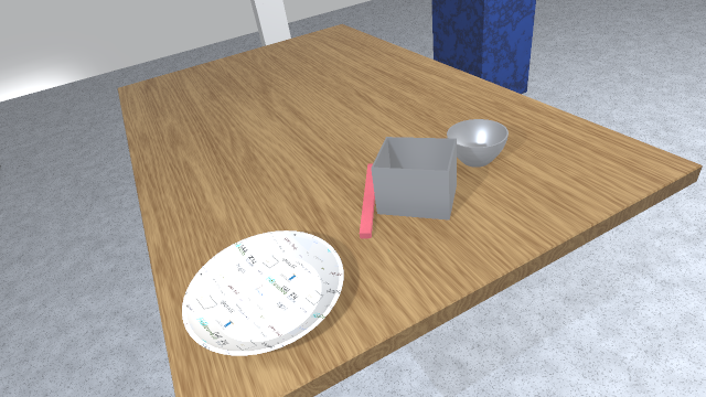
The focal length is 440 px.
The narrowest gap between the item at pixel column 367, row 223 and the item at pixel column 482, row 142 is 0.117 m.
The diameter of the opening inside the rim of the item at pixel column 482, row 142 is 0.086 m.
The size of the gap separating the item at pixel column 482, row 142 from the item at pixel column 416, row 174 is 0.030 m.
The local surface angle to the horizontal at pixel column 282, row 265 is 0°.
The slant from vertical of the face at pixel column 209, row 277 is 51°.
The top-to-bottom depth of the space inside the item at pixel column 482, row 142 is 0.046 m.
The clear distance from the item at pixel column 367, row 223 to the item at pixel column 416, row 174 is 0.005 m.
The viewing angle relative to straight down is 54°.
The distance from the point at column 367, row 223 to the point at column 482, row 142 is 0.254 m.
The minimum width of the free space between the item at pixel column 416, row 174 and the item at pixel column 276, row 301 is 0.099 m.
